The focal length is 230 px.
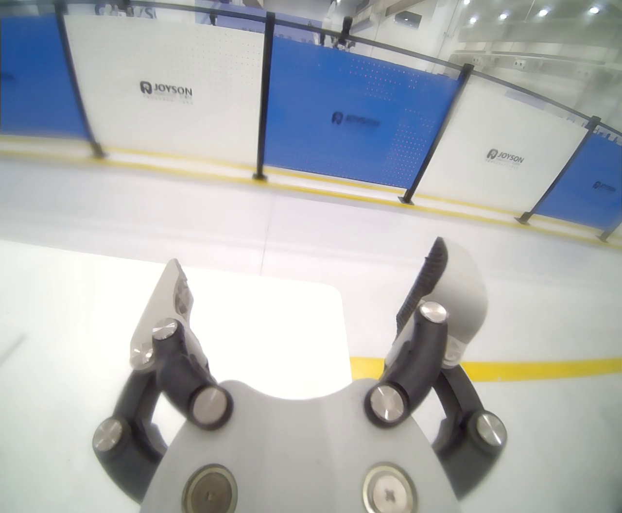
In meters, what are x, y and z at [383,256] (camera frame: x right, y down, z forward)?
(0.507, 0.073, 1.595)

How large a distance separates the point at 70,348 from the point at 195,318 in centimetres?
18.1

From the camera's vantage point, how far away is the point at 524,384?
1.065 metres

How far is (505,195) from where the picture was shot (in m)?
2.294

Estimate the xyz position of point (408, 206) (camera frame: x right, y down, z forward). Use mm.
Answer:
(920, -362, 2139)

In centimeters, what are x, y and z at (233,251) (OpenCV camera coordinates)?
(-44.9, 3.5, 139.8)

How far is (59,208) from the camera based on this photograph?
4.595 feet

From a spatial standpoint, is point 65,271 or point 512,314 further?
point 512,314

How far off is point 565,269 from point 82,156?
166.30 inches

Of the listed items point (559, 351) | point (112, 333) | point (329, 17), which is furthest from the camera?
point (329, 17)

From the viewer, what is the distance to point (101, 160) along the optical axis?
1861 mm

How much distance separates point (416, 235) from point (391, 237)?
0.226m

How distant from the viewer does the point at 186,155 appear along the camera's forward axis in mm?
2020

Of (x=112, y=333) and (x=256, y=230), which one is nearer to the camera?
(x=112, y=333)

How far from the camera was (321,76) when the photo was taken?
1.657 m

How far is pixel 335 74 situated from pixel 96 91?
1817 millimetres

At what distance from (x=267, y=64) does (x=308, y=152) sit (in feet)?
2.270

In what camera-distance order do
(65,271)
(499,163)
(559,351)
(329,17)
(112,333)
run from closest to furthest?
(112,333), (65,271), (559,351), (329,17), (499,163)

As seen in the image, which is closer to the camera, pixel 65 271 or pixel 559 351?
pixel 65 271

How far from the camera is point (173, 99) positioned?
171.7 cm

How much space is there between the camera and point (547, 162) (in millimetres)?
2041

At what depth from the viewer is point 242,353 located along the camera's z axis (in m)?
0.368

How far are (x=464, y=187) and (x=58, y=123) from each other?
144.40 inches
